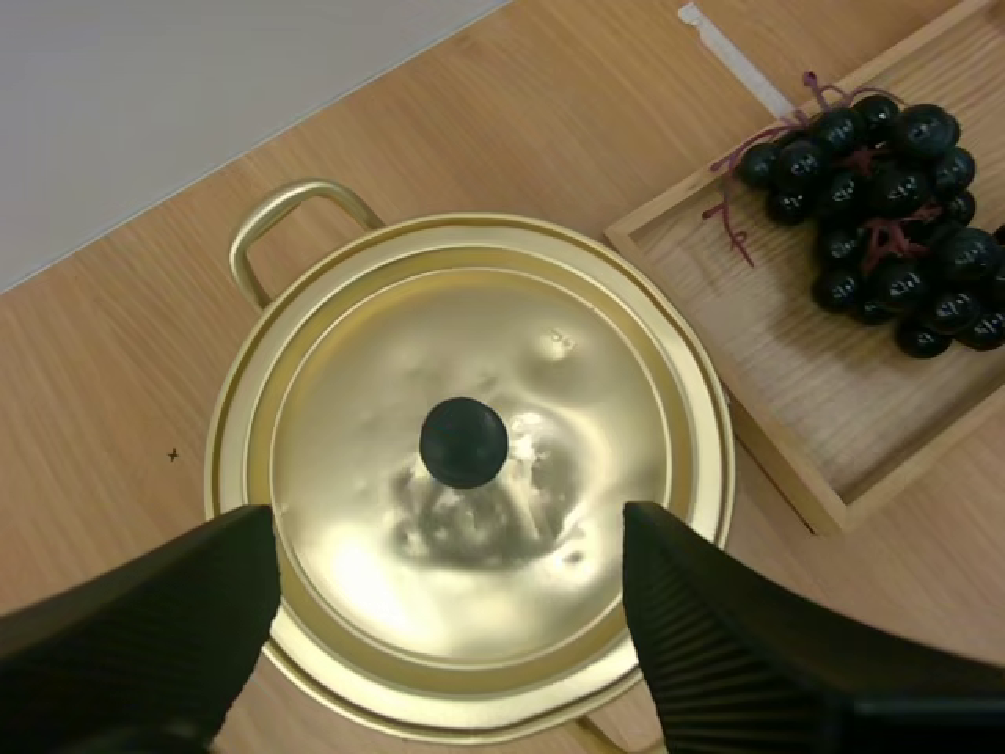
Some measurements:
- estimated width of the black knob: 1 inch
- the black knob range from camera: 7 inches
